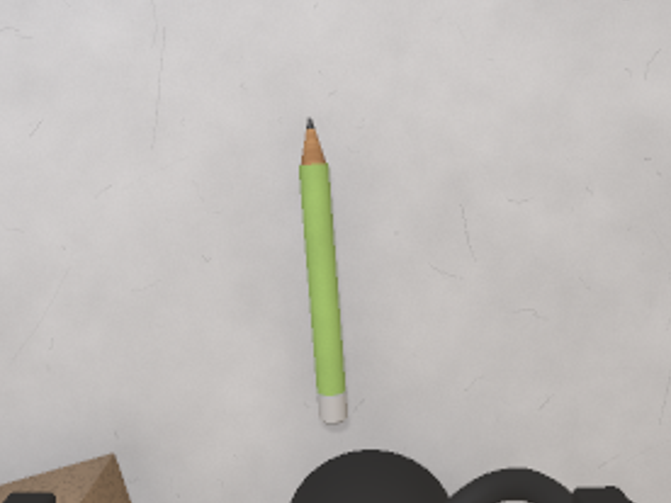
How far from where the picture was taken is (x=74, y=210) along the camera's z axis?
9.33 inches

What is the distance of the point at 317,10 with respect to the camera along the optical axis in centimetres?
23.0

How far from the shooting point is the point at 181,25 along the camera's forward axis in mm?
229

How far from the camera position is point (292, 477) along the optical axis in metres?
0.25

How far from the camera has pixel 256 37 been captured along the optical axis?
23.1 centimetres

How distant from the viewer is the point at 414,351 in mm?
249

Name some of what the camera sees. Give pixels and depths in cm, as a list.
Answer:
- pen [322,280]: 23.3 cm

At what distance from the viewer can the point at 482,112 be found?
0.24 m

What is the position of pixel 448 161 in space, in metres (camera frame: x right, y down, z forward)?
(0.040, -0.032, 0.239)

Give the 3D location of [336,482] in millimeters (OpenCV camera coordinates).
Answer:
(0, 80, 234)

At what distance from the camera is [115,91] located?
23.1cm
